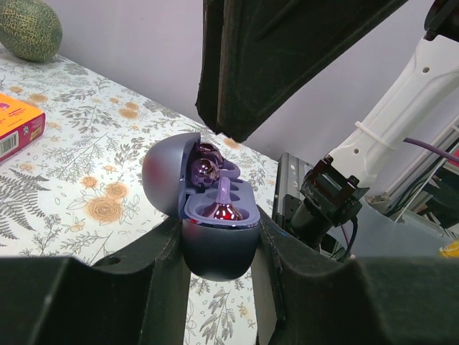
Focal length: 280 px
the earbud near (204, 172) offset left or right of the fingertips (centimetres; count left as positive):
+0.6
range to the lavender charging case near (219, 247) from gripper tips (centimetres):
6.0
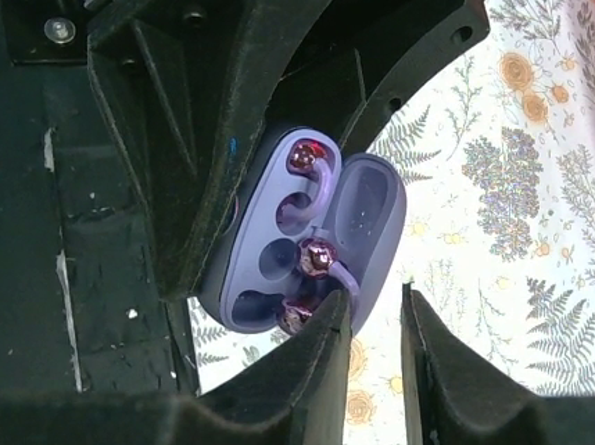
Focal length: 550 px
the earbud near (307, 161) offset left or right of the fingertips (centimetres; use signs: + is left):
+2.0
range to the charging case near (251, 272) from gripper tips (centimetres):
3.6
